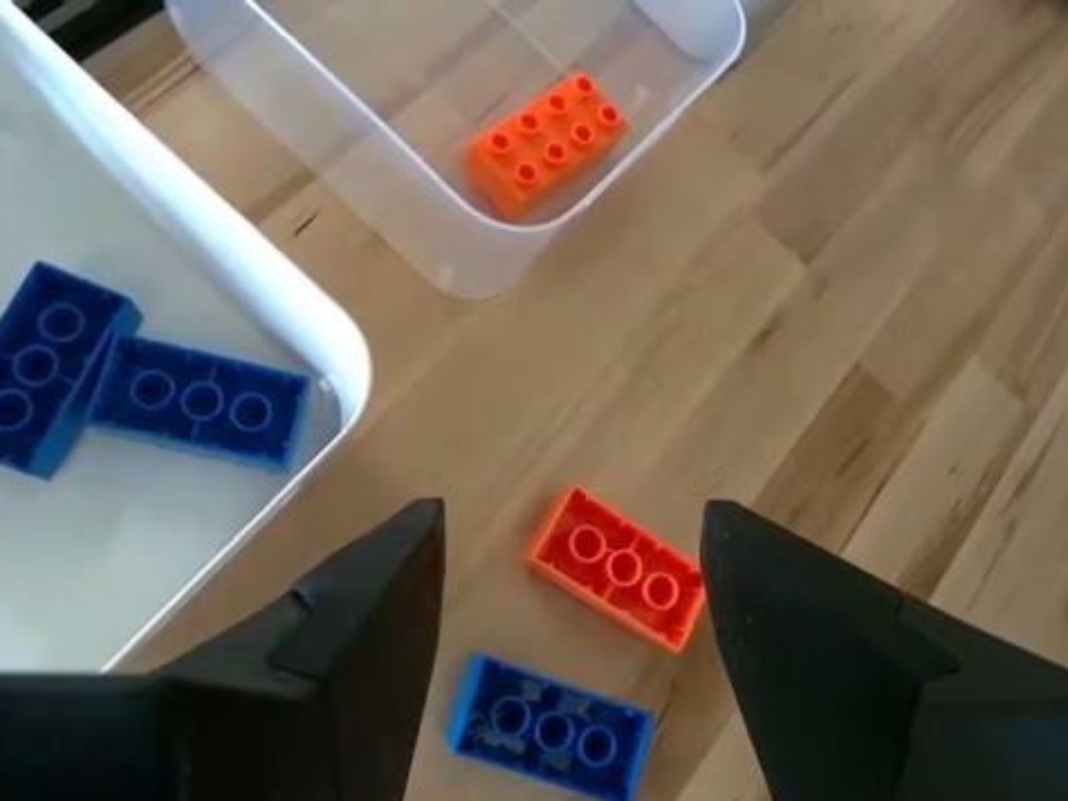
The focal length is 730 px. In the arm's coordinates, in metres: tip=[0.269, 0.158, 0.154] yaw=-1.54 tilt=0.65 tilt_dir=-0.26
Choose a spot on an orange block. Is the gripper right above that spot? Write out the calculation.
Orange block: pixel (550, 142)
Going straight down, the gripper lands at: (451, 584)
Offset right in the picture ≈ 0.032 m
Offset up in the picture ≈ 0.172 m
Picture right, in the arm's axes = (cos(yaw), sin(yaw)) = (cos(-1.54), sin(-1.54)) = (0.031, -1.000)
Picture up, in the arm's axes = (-sin(yaw), cos(yaw)) = (1.000, 0.031)
Move = offset right * picture right + offset up * picture up = 0.032 * (0.031, -1.000) + 0.172 * (1.000, 0.031) = (0.173, -0.027) m
Goal = tip + move = (0.269, 0.158) + (0.173, -0.027) = (0.442, 0.131) m
Distance to move = sqrt(0.173^2 + (-0.027)^2) = 0.175 m
Lined up (within 0.02 m)? 0.175 >= 0.02, so no
